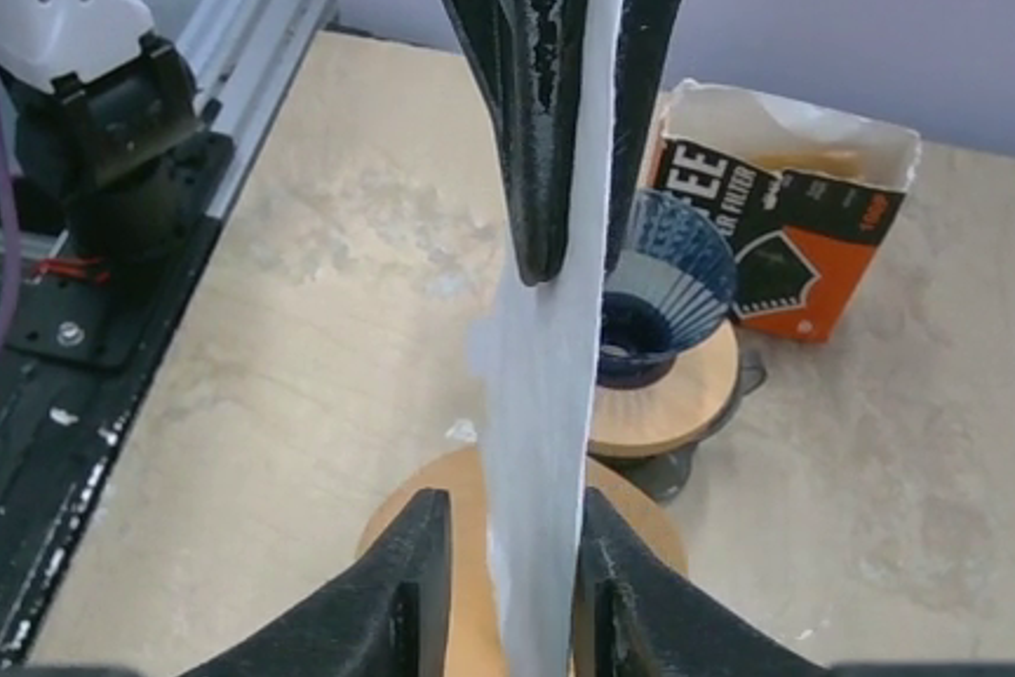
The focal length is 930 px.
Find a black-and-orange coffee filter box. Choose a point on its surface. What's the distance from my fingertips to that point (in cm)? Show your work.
Where the fingertips would meet: pixel (509, 505), depth ~ 15.0 cm
Black-and-orange coffee filter box: pixel (800, 182), depth ~ 49.0 cm
Ahead = object depth - fingertip depth = 49.0 - 15.0 = 34.0 cm
Right of the fingertips ~ 15.2 cm
Down from the fingertips ~ -13.5 cm
Straight-line distance = sqrt(ahead**2 + right**2 + down**2) = sqrt(34.0**2 + 15.2**2 + (-13.5)**2) = 39.6 cm
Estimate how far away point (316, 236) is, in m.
0.601
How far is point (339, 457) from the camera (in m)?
0.513
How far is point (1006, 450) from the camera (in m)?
0.559
